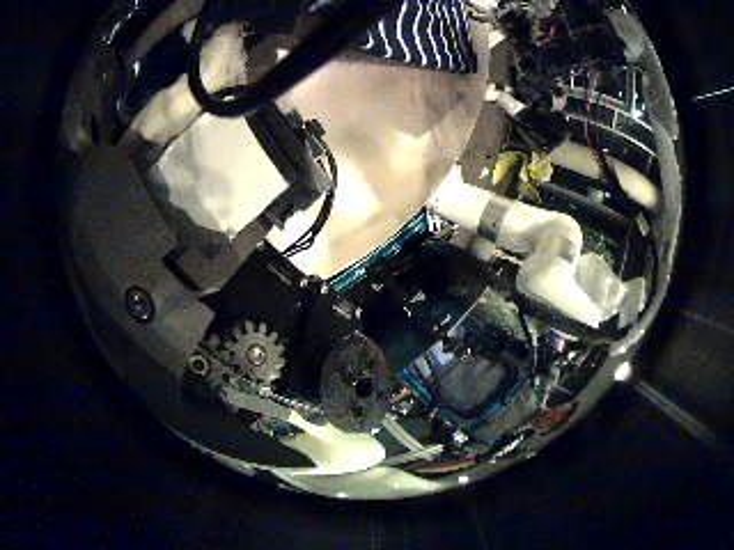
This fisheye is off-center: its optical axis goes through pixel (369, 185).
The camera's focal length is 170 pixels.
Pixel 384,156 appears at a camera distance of 20.6 centimeters.
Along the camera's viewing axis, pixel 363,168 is 19.6 centimeters out.
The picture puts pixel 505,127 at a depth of 211.4 centimeters.
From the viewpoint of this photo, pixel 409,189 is 24.7 centimeters away.
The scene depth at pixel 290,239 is 17.4 centimeters.
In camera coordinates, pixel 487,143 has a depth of 188.8 centimeters.
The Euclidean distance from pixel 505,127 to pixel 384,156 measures 292.2 centimeters.
